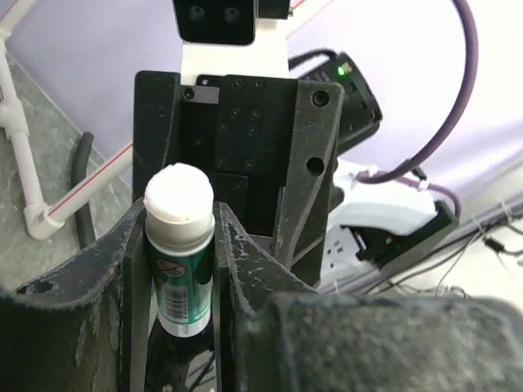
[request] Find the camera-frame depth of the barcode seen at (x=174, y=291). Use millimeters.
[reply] Approximately 129 mm.
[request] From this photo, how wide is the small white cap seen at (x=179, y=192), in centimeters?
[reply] Approximately 1.7 cm.
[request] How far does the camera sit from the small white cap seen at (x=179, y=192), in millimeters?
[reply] Approximately 108 mm.
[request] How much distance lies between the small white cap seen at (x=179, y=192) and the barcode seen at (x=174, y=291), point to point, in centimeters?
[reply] Approximately 3.8 cm.
